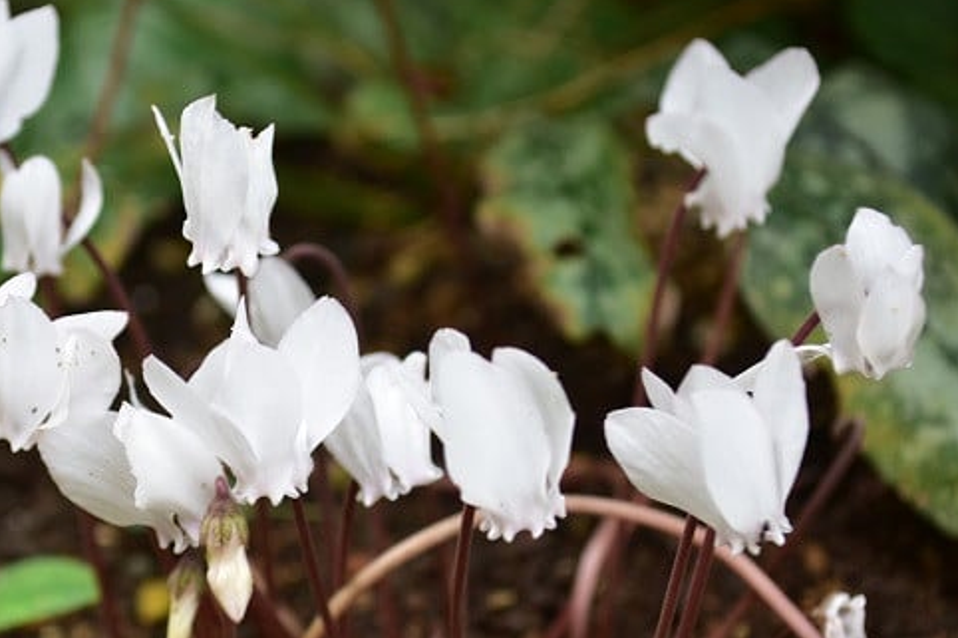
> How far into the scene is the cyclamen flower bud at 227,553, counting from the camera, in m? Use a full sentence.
The cyclamen flower bud at 227,553 lies at roughly 0.335 m from the camera.
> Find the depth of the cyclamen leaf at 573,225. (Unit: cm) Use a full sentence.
The cyclamen leaf at 573,225 sits 50.9 cm from the camera.
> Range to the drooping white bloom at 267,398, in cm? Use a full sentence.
The distance between the lens and the drooping white bloom at 267,398 is 33.6 cm.
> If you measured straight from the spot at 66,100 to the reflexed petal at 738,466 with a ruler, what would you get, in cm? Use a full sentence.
The distance of the spot at 66,100 from the reflexed petal at 738,466 is about 30.3 cm.
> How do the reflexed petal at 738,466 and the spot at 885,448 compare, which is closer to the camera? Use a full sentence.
In the comparison between the reflexed petal at 738,466 and the spot at 885,448, the closer to the camera is the reflexed petal at 738,466.
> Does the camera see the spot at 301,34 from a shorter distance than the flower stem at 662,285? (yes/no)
No.
